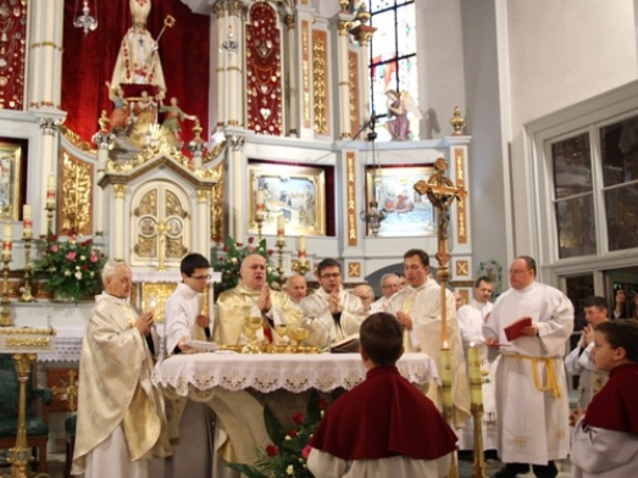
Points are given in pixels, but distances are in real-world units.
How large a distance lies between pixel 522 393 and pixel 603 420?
9.50 ft

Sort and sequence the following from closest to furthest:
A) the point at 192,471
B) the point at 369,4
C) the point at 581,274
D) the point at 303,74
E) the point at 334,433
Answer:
the point at 334,433 → the point at 192,471 → the point at 581,274 → the point at 303,74 → the point at 369,4

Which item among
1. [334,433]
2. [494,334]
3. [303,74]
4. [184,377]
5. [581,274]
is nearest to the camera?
[334,433]

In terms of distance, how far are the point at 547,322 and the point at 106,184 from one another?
6166 millimetres

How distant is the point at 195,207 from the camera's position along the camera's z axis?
10.8 metres

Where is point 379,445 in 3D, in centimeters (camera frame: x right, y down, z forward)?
(24, 81, 323)

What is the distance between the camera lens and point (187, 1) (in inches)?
521

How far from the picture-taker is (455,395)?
6316 millimetres

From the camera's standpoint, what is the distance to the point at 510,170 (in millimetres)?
11865

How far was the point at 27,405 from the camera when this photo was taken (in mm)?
7473

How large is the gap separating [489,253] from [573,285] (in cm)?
139

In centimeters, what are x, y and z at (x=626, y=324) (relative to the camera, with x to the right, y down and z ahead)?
(152, 42, 410)

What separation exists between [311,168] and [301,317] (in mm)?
6464

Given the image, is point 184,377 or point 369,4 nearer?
point 184,377

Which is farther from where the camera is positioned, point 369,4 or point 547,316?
point 369,4

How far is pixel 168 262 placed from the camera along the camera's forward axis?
34.3 feet

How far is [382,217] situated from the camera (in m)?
12.0

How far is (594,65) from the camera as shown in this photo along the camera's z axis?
1050 cm

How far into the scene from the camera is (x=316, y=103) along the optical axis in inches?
509

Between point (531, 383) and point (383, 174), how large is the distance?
6.27 meters

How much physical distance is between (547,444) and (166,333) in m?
3.22

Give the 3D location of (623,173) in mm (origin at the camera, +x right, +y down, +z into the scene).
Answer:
(3794, -812, 10336)

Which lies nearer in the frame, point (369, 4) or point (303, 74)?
point (303, 74)
